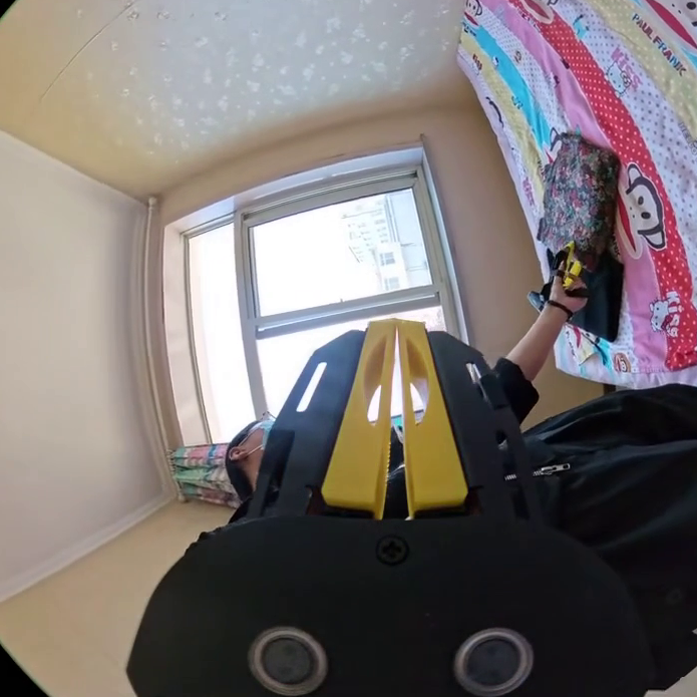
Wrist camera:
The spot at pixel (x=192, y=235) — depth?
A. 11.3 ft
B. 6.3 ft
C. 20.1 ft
B
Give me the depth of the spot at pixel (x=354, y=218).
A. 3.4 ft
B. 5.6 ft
B
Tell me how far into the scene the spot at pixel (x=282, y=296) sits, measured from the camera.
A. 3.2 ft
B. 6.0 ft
B
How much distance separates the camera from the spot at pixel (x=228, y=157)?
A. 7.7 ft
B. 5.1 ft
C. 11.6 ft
B
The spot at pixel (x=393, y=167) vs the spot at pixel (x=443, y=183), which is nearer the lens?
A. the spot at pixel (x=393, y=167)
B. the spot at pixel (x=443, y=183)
B
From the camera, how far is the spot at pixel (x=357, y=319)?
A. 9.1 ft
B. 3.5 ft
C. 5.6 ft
C
